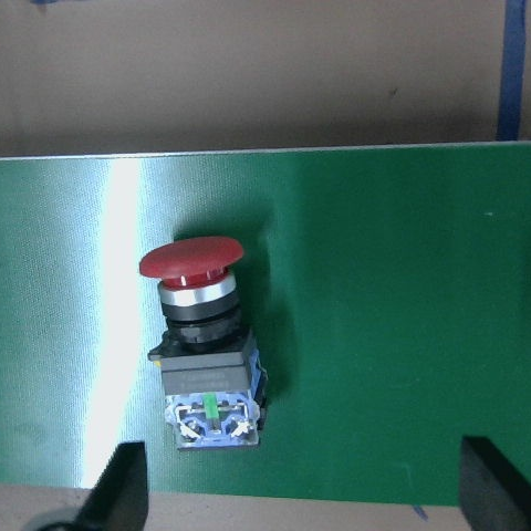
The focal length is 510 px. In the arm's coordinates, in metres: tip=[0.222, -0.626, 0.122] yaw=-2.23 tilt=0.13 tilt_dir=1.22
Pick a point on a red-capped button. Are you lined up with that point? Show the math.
Red-capped button: at (191, 262)
Where the gripper would land: (307, 381)
Gap right in the picture ≈ -0.038 m
Gap up in the picture ≈ 0.057 m
Picture right, in the arm's axes = (cos(yaw), sin(yaw)) = (cos(-2.23), sin(-2.23)) = (-0.612, -0.790)
Picture up, in the arm's axes = (-sin(yaw), cos(yaw)) = (0.790, -0.612)
Move = gap right × picture right + gap up × picture up = -0.038 × (-0.612, -0.790) + 0.057 × (0.790, -0.612) = (0.068, -0.005) m
Goal = tip + move = (0.222, -0.626) + (0.068, -0.005) = (0.290, -0.631) m
Length of the move = √(0.068² + (-0.005)²) = 0.068 m
Lined up (within 0.02 m)? 0.068 ≥ 0.02, so no
